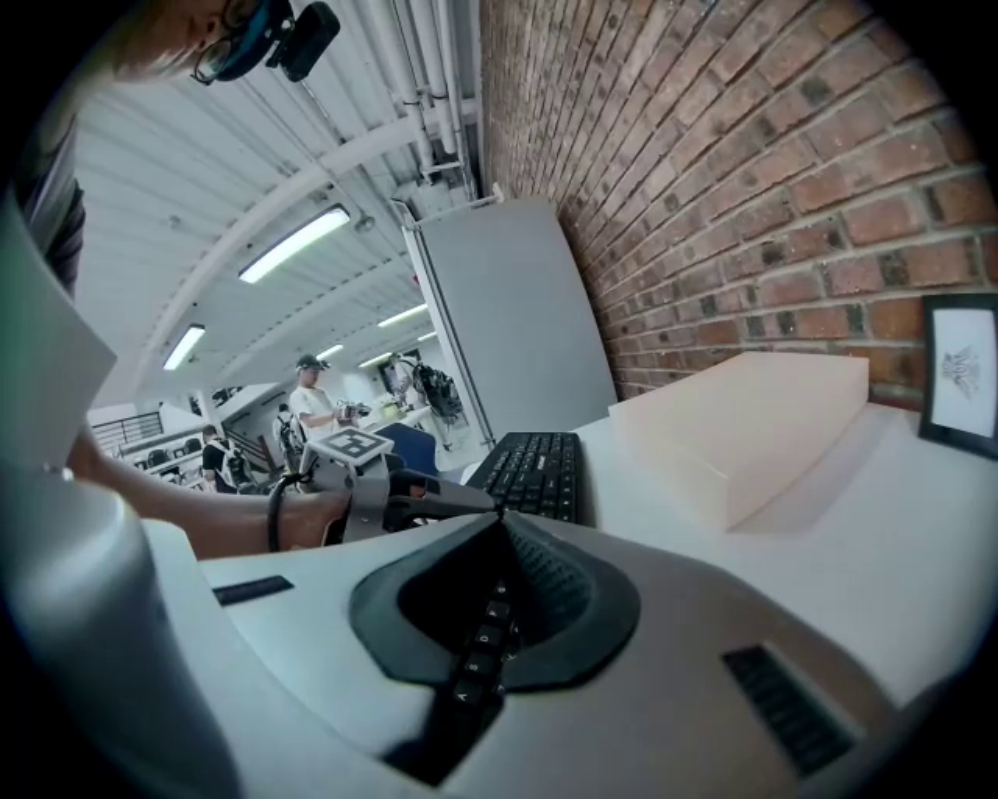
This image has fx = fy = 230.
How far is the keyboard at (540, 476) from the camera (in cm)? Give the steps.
Physical span: about 14.9 cm
Edge pixels: (475, 473), (581, 478)
Span in the image = sqrt((581 - 475)^2 + (478 - 473)^2) = 106 px
Depth = focal length * physical span / span in the image = 230 * 14.9 / 106 = 32.3 cm
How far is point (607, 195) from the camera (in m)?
0.536
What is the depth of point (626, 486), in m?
0.264
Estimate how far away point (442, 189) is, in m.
1.680
